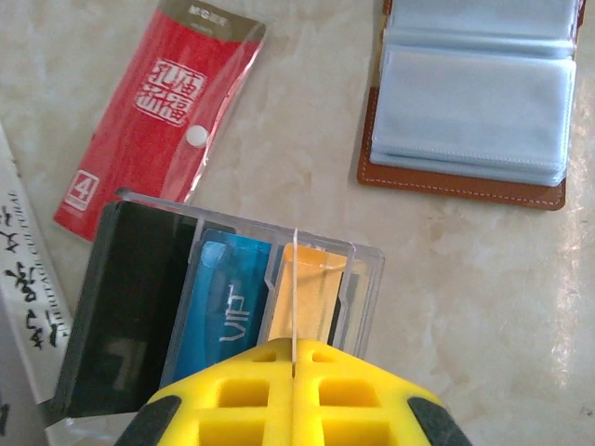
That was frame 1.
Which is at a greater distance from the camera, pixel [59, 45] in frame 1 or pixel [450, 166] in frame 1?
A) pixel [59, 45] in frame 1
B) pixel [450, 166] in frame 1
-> A) pixel [59, 45] in frame 1
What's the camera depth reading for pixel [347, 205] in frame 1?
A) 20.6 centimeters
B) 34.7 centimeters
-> A) 20.6 centimeters
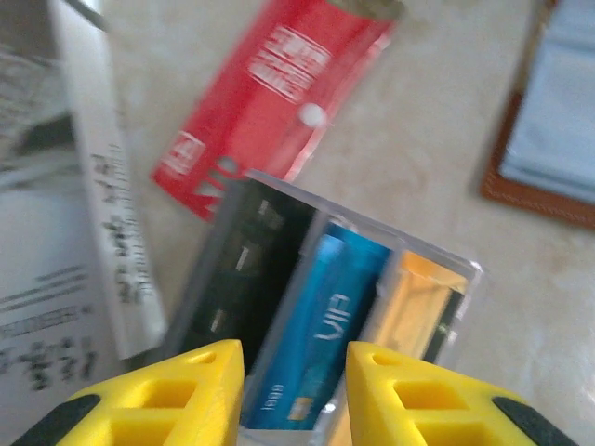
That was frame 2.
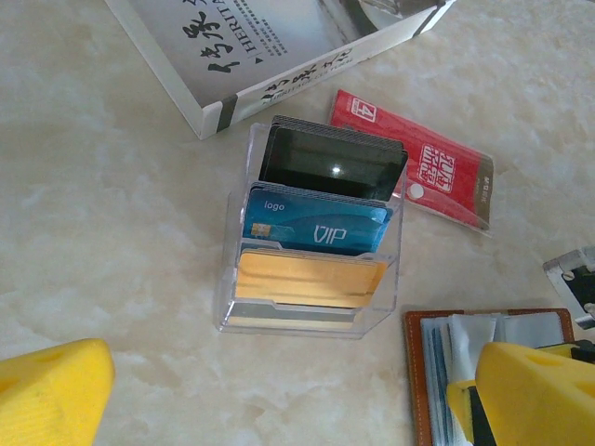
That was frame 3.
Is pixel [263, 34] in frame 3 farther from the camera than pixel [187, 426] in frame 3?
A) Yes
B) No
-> A) Yes
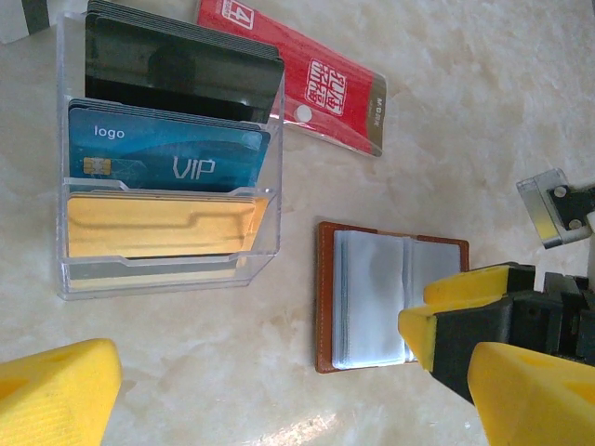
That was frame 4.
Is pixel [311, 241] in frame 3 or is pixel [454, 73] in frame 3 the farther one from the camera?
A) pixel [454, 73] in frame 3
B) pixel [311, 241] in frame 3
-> A) pixel [454, 73] in frame 3
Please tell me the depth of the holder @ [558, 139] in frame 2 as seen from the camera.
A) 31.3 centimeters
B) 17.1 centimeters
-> B) 17.1 centimeters
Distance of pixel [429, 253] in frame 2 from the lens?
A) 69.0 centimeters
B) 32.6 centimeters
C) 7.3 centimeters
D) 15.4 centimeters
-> D) 15.4 centimeters
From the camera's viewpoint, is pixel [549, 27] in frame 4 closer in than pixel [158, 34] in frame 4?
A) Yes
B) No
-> B) No
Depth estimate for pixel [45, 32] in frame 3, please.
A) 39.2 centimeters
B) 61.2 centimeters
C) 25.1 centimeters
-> C) 25.1 centimeters
